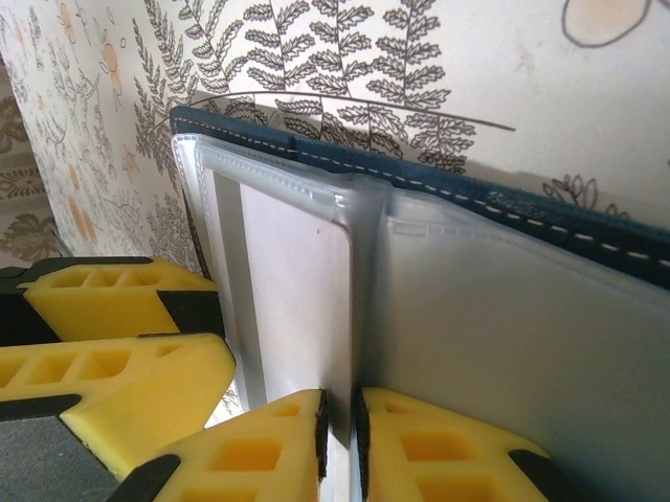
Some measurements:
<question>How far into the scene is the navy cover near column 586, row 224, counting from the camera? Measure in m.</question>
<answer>Around 0.052 m</answer>
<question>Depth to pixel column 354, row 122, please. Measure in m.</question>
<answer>Around 0.078 m</answer>
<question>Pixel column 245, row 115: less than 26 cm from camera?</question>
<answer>Yep</answer>
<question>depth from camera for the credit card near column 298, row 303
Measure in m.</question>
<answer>Around 0.091 m</answer>
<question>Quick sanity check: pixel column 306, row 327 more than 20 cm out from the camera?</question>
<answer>Nope</answer>
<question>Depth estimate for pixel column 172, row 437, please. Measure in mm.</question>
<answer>Around 101 mm</answer>
